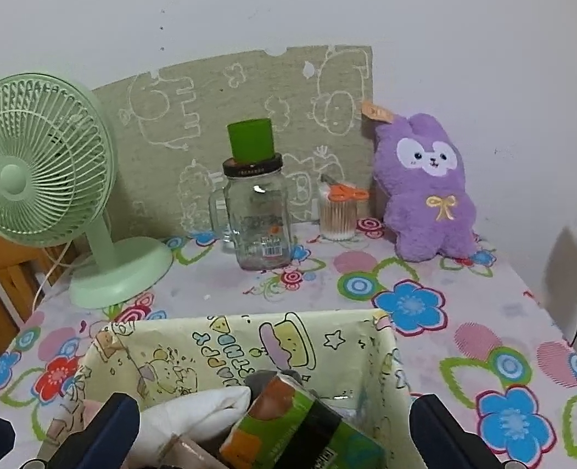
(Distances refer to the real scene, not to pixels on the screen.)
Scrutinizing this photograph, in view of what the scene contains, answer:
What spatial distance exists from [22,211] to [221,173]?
0.993 feet

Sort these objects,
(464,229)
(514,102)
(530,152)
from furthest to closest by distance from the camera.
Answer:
(530,152) → (514,102) → (464,229)

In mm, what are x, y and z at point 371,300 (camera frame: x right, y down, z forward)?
(91, 70, 356)

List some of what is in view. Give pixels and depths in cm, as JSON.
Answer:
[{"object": "flowered tablecloth", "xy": [485, 360], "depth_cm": 26.1}, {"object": "glossy green pack", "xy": [304, 453], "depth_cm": 13.9}]

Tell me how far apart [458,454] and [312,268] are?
1.179ft

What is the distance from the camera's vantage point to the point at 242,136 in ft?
1.220

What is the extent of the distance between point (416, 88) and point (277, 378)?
47.7cm

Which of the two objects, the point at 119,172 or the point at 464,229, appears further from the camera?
the point at 119,172

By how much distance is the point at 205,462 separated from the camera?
0.417ft

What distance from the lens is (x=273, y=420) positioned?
0.146m

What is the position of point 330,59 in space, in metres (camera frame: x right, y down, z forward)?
(0.062, -0.261, 0.449)

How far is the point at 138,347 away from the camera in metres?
0.206

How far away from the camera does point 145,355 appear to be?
0.682 feet

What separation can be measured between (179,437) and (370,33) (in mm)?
525

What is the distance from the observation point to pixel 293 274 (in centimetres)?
41.6

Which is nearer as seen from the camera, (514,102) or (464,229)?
(464,229)

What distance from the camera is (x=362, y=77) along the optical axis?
0.460 meters

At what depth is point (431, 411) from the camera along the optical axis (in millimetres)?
88
